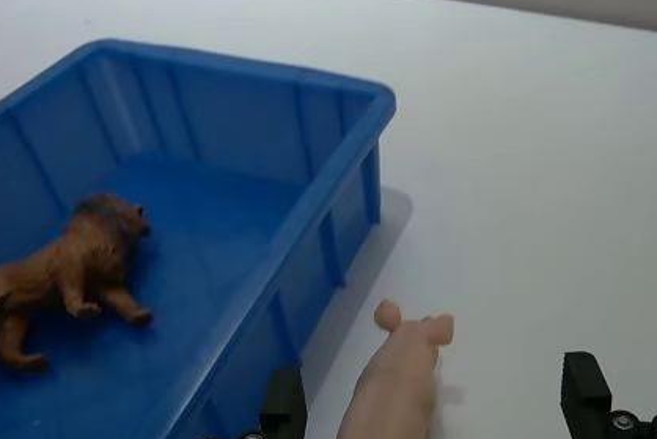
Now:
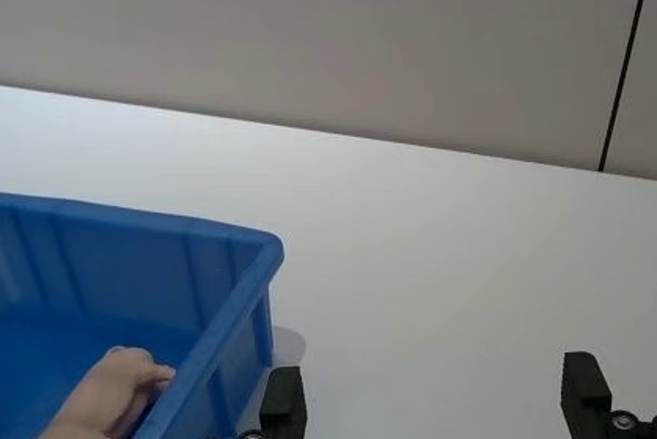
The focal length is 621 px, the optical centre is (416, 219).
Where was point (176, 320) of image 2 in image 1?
[287, 174]
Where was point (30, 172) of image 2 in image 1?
[146, 32]
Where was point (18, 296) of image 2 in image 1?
[140, 146]
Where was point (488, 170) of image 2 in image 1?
[609, 38]
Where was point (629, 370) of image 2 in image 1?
out of view
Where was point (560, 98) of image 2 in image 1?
out of view
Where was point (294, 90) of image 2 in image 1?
out of view
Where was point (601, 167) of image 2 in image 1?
out of view
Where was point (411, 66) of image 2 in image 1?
out of view
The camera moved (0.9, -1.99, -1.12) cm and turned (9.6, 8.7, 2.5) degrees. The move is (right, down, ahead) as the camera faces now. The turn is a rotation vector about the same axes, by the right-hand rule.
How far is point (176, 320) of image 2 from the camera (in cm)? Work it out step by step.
Same point in image 1: (287, 174)
Lens distortion: small
With the camera's turn undone = (287, 174) rotated by (-9.6, -8.7, -2.5) degrees = (184, 287)
Shift in y = 287 - 320 = -33 px
Pixels from centre = 287 - 219 = 68 px
Depth = (focal length × move down - pixels from centre × move ahead) / shift = (621 × (-1.99) - 68 × (-1.12)) / (-33) = (-1235.79 - (-76.16)) / (-33) = -1159.63 / (-33) = 35.1 cm
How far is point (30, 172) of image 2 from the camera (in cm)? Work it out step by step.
Same point in image 1: (146, 32)
Lens distortion: small
With the camera's turn undone = (146, 32) rotated by (-9.6, -8.7, -2.5) degrees = (31, 145)
Shift in y = 145 - 172 = -27 px
Pixels from centre = 145 - 219 = -74 px
Depth = (focal length × move down - pixels from centre × move ahead) / shift = (621 × (-1.99) - (-74) × (-1.12)) / (-27) = (-1235.79 - 82.88) / (-27) = -1318.67 / (-27) = 48.8 cm
